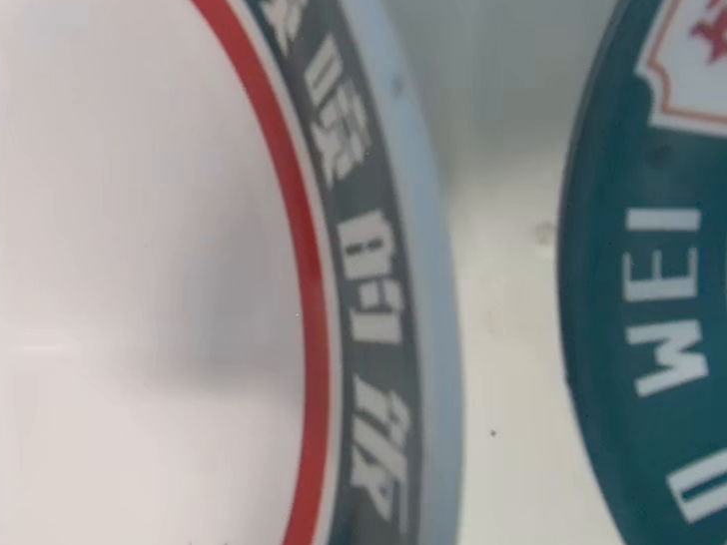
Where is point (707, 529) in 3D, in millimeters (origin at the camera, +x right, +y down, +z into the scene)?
(53, 38, 122)

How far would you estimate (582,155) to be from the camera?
0.12m

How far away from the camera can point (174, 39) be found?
0.12 meters

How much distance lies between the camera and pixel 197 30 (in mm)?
113

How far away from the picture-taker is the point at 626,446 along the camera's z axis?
0.398ft

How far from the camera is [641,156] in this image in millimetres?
114

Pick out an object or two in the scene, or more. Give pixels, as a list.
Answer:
- top plate (99, 294)

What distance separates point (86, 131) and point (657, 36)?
10.4 cm

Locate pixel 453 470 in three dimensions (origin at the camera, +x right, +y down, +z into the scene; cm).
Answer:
(0.8, 1.9, 7.3)

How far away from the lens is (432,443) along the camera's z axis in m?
0.07

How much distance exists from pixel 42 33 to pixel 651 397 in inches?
5.16

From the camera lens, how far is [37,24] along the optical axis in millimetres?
130

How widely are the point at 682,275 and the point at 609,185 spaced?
0.059 ft

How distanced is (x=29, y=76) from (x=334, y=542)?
10.9cm

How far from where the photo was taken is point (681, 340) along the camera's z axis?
0.12 meters
